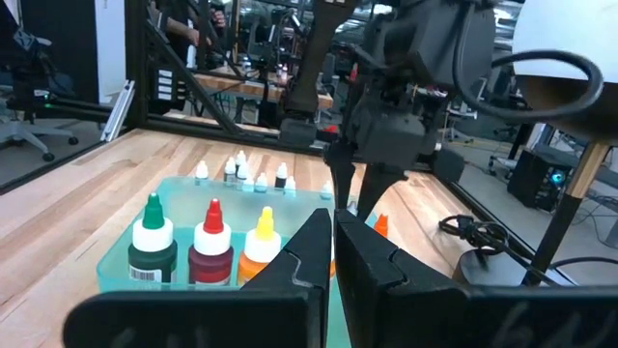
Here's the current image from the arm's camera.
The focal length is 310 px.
So is the point at [114, 183] further from the camera than 21 centimetres, would you say?
A: No
B: Yes
B
what depth is the point at [477, 55] at
A: 2.9 centimetres
B: 5.7 centimetres
C: 11.3 centimetres
D: 22.4 centimetres
D
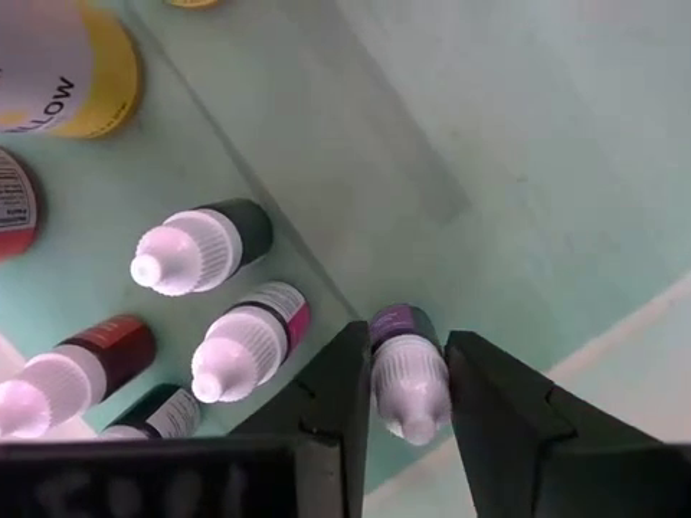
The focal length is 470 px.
So is the point at [517, 156] further from the camera than 17 centimetres, would you say?
A: Yes
B: No
B
what depth is the point at [75, 331] at
A: 14.8 centimetres
B: 9.2 centimetres
A
